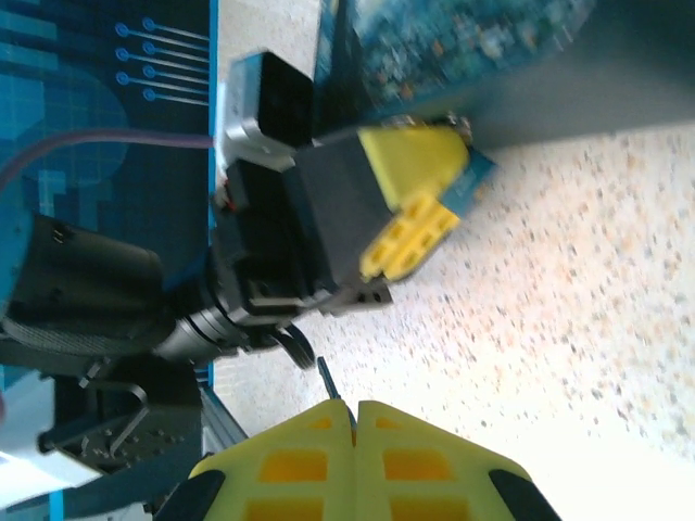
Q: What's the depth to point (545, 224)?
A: 20.6 cm
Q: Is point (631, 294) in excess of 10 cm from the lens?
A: yep
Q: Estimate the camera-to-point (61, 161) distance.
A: 64.9 cm
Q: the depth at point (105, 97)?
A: 66.9 cm
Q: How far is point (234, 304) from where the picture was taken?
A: 16.5 cm
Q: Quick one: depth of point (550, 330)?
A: 20.5 cm
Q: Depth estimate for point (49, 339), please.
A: 18.6 cm
